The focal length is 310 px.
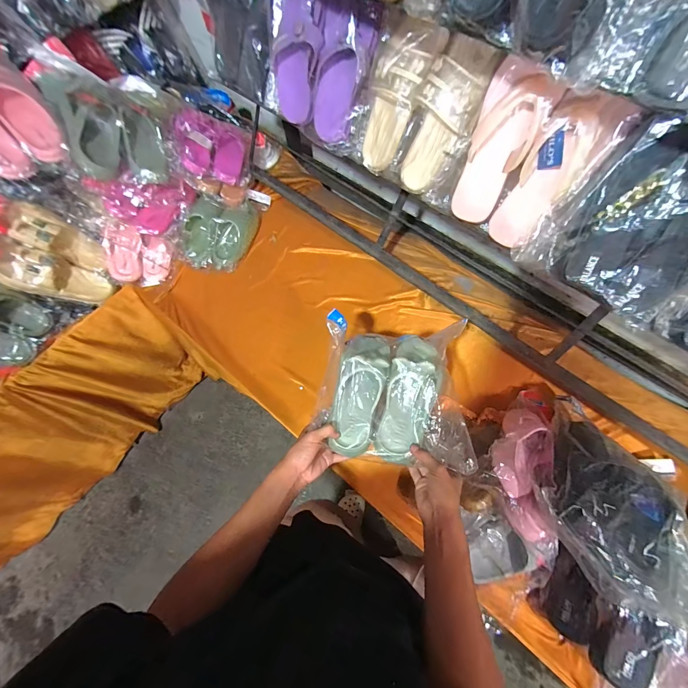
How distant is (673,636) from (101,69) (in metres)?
1.905

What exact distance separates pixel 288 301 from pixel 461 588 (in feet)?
2.439

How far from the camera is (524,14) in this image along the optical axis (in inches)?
12.90

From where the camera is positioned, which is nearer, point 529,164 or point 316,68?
point 529,164

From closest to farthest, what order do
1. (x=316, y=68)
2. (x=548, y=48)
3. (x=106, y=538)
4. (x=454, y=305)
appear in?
(x=548, y=48), (x=316, y=68), (x=454, y=305), (x=106, y=538)

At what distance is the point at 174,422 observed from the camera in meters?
1.469

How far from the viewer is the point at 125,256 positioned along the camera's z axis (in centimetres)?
88.5

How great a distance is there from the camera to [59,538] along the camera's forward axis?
1.324 metres

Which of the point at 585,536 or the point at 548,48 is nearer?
the point at 548,48

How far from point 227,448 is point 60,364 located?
71.1cm

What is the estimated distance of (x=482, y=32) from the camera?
0.364 m

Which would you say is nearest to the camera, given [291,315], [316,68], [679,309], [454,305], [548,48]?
[548,48]

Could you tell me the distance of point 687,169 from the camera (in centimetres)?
36.9

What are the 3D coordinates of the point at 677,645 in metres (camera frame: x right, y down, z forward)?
(0.526, 0.476, 0.496)

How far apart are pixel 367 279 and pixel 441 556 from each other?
2.281ft

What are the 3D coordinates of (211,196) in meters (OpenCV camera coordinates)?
(-0.394, -0.440, 0.937)

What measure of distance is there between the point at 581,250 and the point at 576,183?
9.4 centimetres

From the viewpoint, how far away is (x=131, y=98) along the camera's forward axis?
0.825 metres

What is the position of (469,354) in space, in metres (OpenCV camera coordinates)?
(0.328, 0.028, 0.825)

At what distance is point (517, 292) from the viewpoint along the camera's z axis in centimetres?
87.9

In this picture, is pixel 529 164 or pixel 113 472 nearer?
pixel 529 164

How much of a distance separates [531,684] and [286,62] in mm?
1916

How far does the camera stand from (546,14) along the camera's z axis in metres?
0.317
